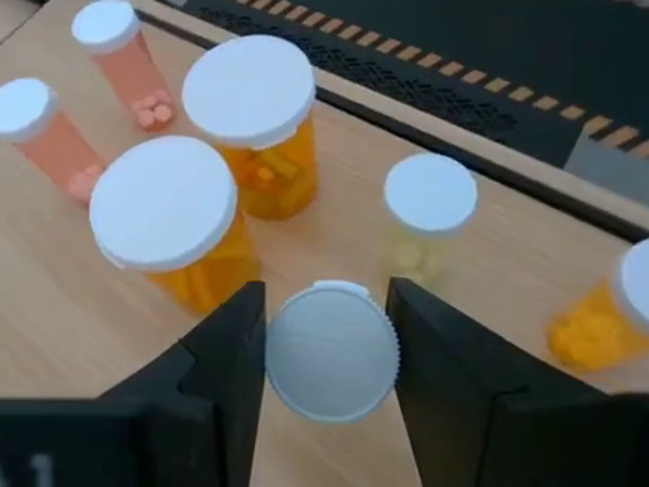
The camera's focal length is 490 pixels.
Which horizontal direction in the frame leads the small pale bottle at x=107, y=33 to the white cap at x=332, y=338?
right
is the small pale bottle farther from the camera than the white cap at x=332, y=338 or closer? one word please
farther
Image-space vertical direction needed to move the white cap at x=332, y=338 onto the small pale bottle: up or down?
up
